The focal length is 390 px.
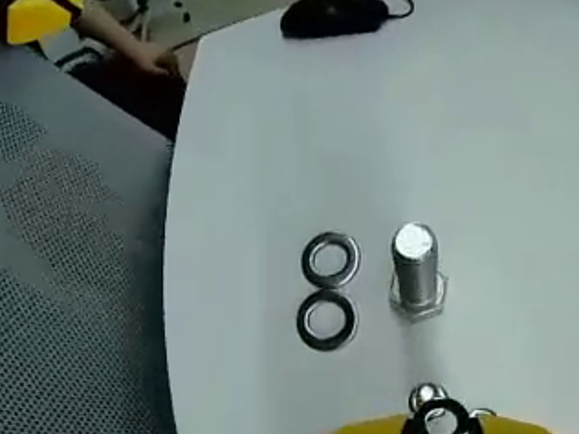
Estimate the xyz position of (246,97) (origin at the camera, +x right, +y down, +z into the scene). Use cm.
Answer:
(-4.5, -10.8, 35.0)

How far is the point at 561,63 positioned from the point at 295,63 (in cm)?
24.9

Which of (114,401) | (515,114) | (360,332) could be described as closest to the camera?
(360,332)

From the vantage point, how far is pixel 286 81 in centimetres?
34.5

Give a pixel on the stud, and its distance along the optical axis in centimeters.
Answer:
(415,268), 15.3 centimeters

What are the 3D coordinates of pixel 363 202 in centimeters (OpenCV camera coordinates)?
(4.8, -1.0, 24.8)

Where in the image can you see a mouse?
[334, 13]

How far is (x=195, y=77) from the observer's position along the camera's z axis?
0.41 metres

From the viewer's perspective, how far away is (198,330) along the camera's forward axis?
0.24m

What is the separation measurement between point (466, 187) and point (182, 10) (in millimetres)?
3183

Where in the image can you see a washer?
[438, 422]

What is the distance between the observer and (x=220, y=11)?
2.48 m

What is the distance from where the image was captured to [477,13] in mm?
336

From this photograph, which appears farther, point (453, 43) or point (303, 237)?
point (453, 43)

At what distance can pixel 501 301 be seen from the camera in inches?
7.31

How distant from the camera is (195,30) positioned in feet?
7.95

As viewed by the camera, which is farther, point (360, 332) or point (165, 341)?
point (165, 341)

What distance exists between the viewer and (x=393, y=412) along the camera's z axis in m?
0.18

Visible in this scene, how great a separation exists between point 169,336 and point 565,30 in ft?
1.48

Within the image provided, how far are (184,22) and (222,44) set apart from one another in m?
2.58
